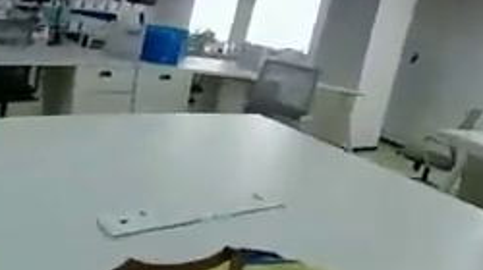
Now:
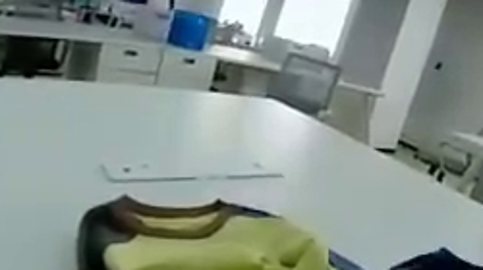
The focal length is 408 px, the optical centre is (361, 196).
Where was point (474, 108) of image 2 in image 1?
[454, 100]
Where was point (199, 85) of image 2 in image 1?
[178, 102]
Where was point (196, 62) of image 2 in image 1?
[171, 77]
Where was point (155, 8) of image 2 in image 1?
[126, 24]
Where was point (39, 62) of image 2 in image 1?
[13, 89]
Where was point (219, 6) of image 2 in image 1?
[188, 16]
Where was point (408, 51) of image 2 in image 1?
[383, 47]
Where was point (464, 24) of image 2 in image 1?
[437, 15]
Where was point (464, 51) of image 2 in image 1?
[439, 43]
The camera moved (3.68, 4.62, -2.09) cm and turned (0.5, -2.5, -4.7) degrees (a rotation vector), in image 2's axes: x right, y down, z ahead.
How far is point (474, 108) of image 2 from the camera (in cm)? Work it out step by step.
Same point in image 1: (454, 100)
Lens distortion: small
Without the rotation = (454, 100) rotated by (-0.5, 2.5, 4.7) degrees = (480, 111)
Disparity in x = 480 - 474 = 6 px, too small to triangulate
Estimated depth ~ 508.1 cm
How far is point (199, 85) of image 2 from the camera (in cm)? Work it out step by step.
Same point in image 1: (178, 102)
Lens distortion: too large to triangulate
Estimated depth ~ 242.2 cm
